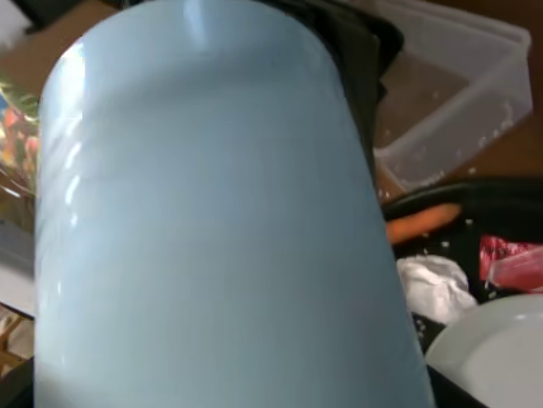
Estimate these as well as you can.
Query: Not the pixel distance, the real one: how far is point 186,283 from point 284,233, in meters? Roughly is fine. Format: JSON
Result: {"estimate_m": 0.02}
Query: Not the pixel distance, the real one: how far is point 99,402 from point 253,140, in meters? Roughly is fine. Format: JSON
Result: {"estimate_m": 0.05}
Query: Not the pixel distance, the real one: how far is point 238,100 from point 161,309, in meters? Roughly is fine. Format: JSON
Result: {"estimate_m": 0.04}
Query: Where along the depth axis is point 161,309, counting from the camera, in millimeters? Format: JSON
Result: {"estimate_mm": 61}
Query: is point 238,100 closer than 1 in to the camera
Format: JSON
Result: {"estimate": false}
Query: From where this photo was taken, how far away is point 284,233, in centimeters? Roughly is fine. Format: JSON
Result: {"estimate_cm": 7}
